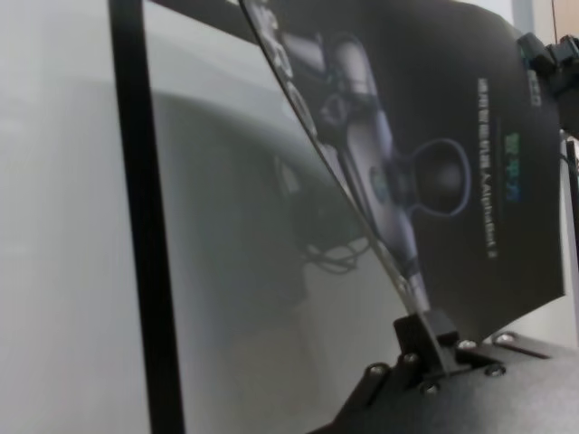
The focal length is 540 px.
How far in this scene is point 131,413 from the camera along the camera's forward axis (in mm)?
332

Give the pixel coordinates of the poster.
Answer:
(451, 136)
